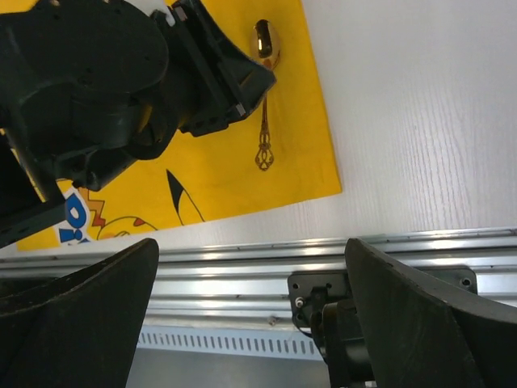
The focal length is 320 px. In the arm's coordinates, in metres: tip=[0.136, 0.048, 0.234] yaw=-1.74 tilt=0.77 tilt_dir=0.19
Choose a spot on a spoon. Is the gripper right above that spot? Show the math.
Spoon: at (264, 40)
Spot straight below the gripper: (317, 184)
Error right in the picture ~ -0.058 m
Error up in the picture ~ 0.153 m
Picture right, in the arm's axes = (cos(yaw), sin(yaw)) = (cos(-1.74), sin(-1.74)) = (-0.168, -0.986)
Picture up, in the arm's axes = (-sin(yaw), cos(yaw)) = (0.986, -0.168)
Move = error right * picture right + error up * picture up = -0.058 * (-0.168, -0.986) + 0.153 * (0.986, -0.168) = (0.161, 0.031) m
Goal = tip + move = (0.136, 0.048) + (0.161, 0.031) = (0.297, 0.079) m
Distance to move = sqrt(0.161**2 + 0.031**2) = 0.164 m
Lined up (within 0.02 m)? 0.164 >= 0.02, so no
